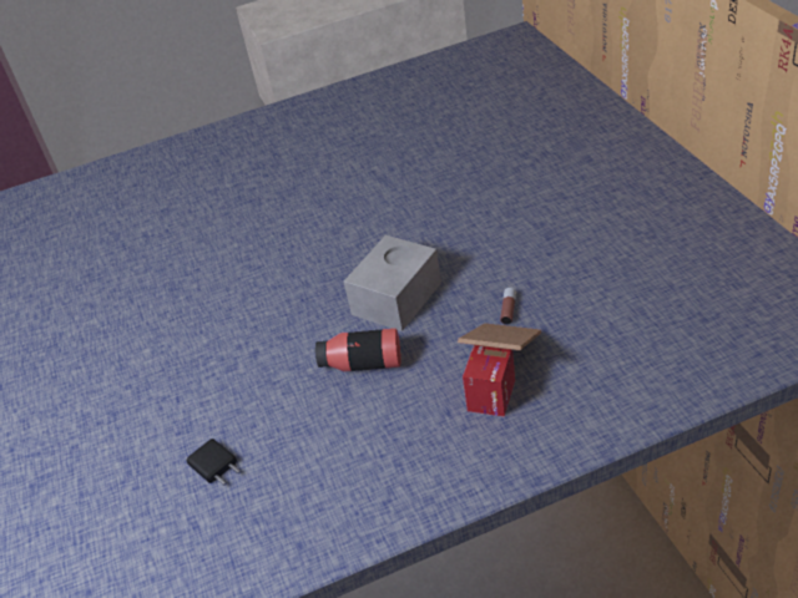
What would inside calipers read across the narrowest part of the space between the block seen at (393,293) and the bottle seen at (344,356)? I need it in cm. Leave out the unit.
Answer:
2.6
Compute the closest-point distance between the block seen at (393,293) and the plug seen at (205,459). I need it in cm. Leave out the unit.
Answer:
23.6
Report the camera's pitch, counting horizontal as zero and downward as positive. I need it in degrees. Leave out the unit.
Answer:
42
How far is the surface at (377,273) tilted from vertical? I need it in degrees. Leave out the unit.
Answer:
90
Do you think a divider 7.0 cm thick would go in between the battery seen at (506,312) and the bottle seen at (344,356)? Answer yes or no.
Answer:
Yes.
